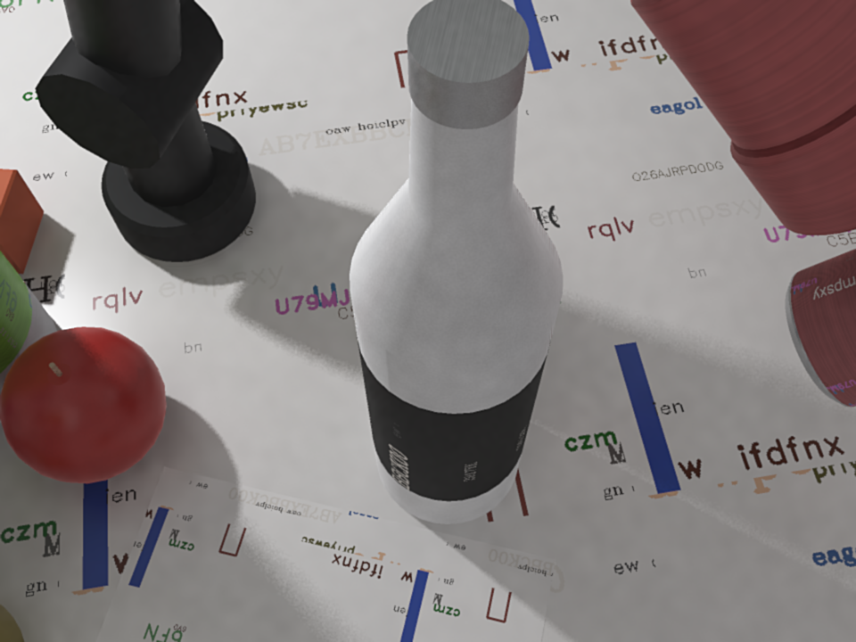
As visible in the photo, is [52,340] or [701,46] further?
[52,340]

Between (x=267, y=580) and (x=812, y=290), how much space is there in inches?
11.49

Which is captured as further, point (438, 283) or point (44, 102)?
point (44, 102)

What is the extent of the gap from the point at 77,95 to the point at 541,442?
0.952 feet

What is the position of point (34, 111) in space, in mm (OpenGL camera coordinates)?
(-258, 137, -603)

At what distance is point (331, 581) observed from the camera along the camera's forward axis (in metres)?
0.461

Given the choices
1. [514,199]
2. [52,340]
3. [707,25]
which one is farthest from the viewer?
[52,340]

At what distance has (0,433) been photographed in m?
0.498

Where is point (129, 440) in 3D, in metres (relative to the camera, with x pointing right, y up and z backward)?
(-0.144, -0.058, -0.446)

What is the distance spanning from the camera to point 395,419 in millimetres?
368

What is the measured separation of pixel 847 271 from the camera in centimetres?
39.2

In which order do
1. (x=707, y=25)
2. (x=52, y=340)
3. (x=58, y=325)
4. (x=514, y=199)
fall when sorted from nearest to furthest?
(x=514, y=199)
(x=707, y=25)
(x=52, y=340)
(x=58, y=325)

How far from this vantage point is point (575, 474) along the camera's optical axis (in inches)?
19.17

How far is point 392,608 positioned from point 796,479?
0.222 meters

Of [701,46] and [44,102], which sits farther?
[44,102]

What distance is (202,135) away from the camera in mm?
507

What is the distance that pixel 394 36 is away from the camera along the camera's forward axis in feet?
2.080

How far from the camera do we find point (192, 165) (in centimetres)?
50.6

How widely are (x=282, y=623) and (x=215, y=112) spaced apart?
32.9 cm

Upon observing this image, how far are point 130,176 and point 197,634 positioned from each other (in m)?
0.247

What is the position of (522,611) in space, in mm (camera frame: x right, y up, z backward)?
(46, -143, -454)

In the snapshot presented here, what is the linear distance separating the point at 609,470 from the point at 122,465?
0.249 m

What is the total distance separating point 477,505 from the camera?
1.491 ft
